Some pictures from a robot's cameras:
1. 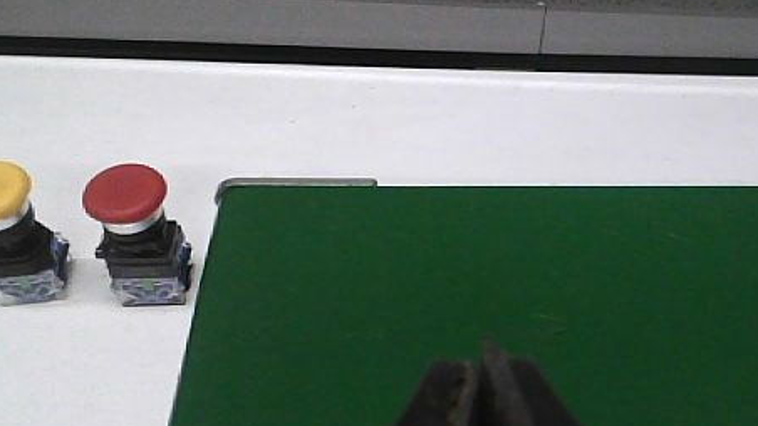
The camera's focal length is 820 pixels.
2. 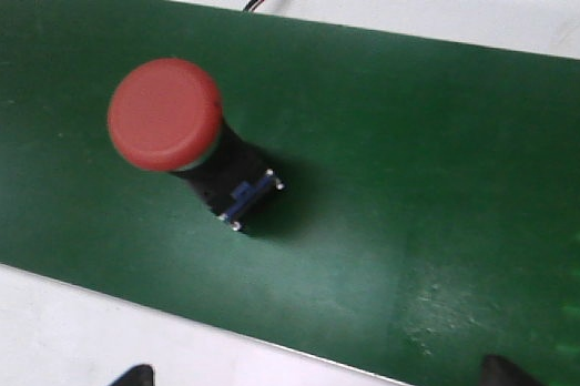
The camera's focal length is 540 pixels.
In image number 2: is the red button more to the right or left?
left

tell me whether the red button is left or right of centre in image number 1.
left

